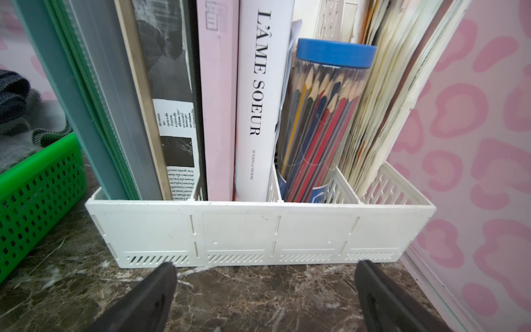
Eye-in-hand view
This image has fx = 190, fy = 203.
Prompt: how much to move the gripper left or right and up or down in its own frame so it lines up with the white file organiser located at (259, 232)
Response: Shift 0.2 inches left and 2.0 inches down.

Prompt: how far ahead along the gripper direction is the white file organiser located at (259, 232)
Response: 3.0 inches from the fingertips.

